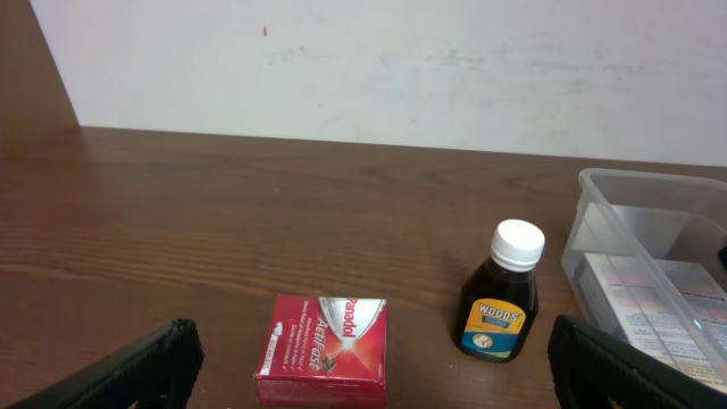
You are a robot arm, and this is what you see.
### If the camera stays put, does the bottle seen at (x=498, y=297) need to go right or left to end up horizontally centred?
Left.

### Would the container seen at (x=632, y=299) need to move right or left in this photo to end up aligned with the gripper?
Left.

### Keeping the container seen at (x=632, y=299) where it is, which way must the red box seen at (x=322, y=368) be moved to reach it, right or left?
Right.

